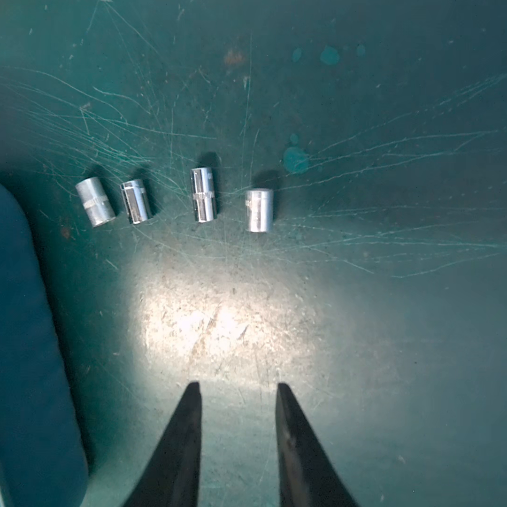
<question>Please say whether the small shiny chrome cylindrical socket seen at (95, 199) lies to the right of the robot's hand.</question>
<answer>No.</answer>
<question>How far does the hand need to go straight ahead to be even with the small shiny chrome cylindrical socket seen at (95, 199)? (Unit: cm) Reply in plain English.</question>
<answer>9.6 cm along the approach axis.</answer>
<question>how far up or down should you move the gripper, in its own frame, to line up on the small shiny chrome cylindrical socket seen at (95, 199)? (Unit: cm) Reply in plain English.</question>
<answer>2.8 cm up relative to the gripper axis.</answer>
